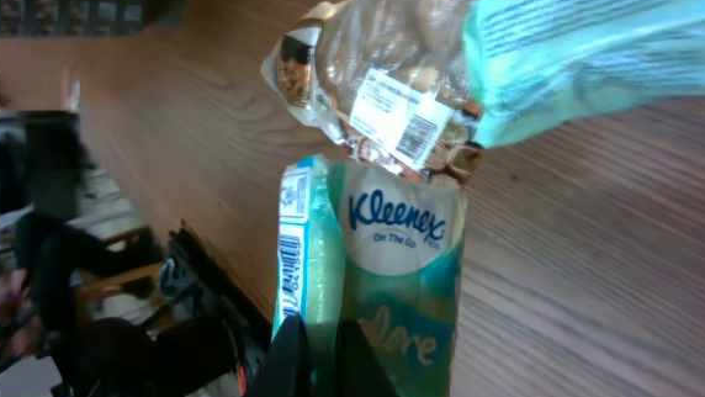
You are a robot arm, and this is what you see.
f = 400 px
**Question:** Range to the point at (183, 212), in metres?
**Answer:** approx. 0.477 m

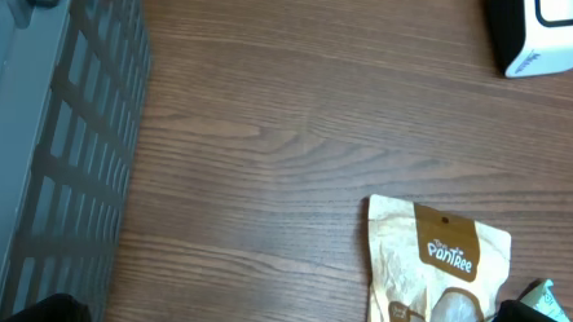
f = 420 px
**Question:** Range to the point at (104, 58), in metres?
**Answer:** approx. 0.246 m

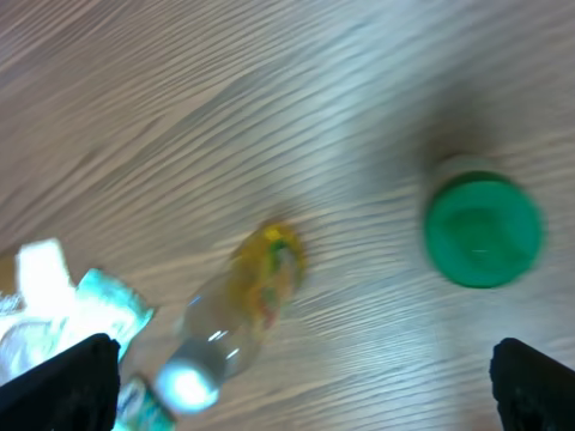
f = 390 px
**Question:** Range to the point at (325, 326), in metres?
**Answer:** approx. 0.353 m

